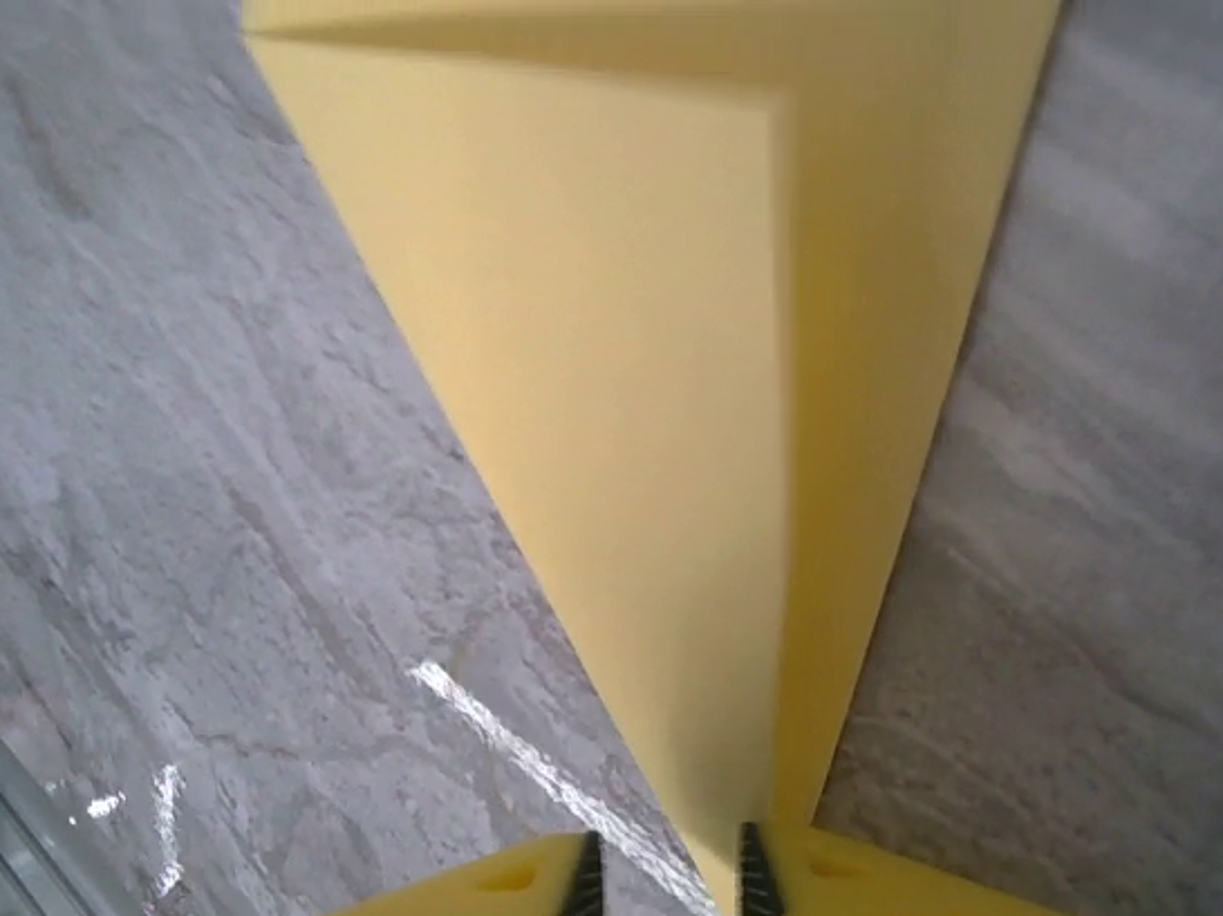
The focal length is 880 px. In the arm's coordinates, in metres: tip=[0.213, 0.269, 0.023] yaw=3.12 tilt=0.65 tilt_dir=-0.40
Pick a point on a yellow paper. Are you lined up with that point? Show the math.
Yellow paper: at (673, 240)
Spot straight below the gripper: (724, 826)
Offset right in the picture ≈ -0.003 m
Offset up in the picture ≈ 0.065 m
Picture right, in the arm's axes = (cos(yaw), sin(yaw)) = (cos(3.12), sin(3.12)) = (-1.000, 0.022)
Picture up, in the arm's axes = (-sin(yaw), cos(yaw)) = (-0.022, -1.000)
Move = offset right × picture right + offset up × picture up = -0.003 × (-1.000, 0.022) + 0.065 × (-0.022, -1.000) = (0.002, -0.065) m
New position = tip + move = (0.213, 0.269) + (0.002, -0.065) = (0.215, 0.204) m
Length of the move = √(0.002² + (-0.065)²) = 0.065 m
Lined up (within 0.02 m)? 0.065 ≥ 0.02, so no
